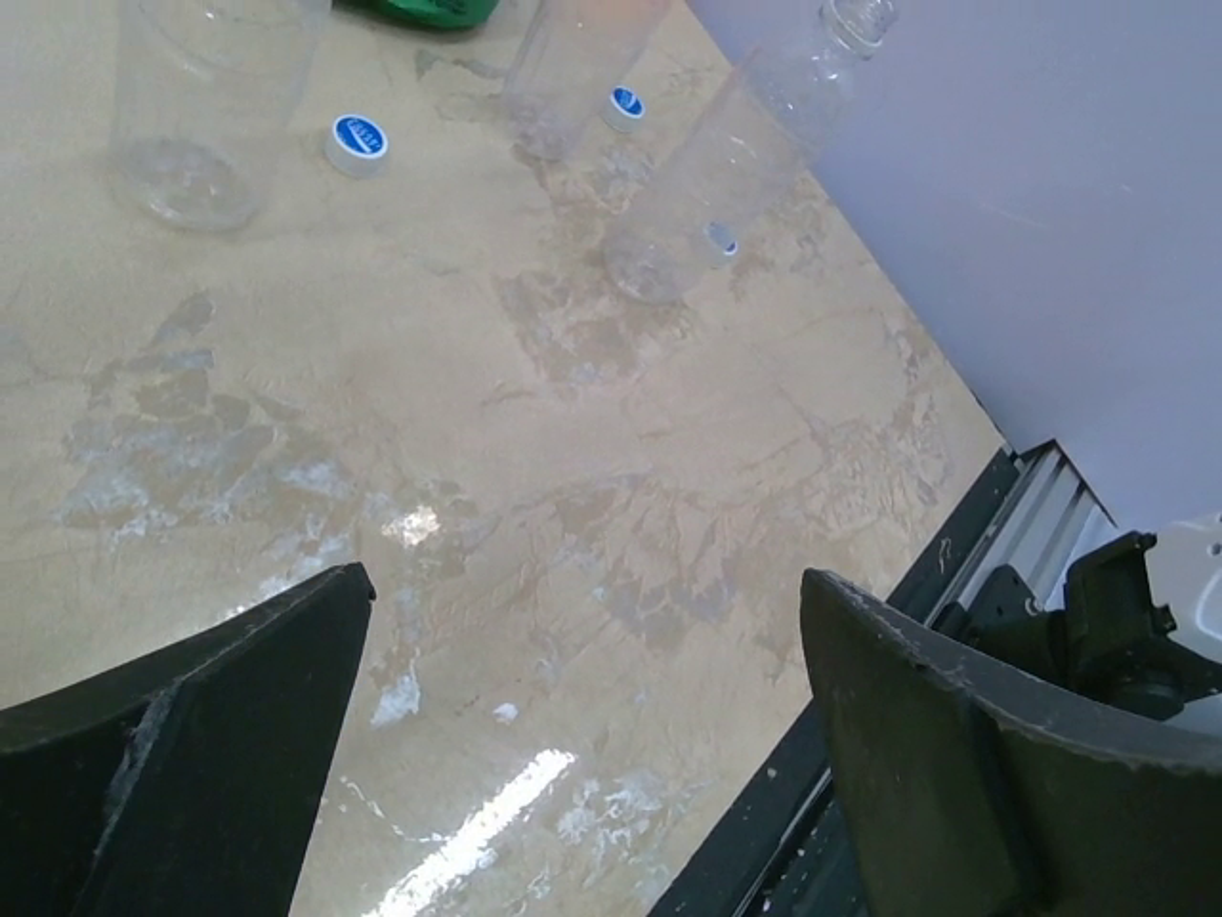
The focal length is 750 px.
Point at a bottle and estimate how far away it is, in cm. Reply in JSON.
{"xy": [770, 119], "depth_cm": 37.4}
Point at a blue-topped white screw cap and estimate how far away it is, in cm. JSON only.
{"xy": [358, 144], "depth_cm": 39.4}
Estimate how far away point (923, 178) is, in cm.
65.8
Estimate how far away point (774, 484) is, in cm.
47.6
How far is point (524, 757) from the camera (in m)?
0.32
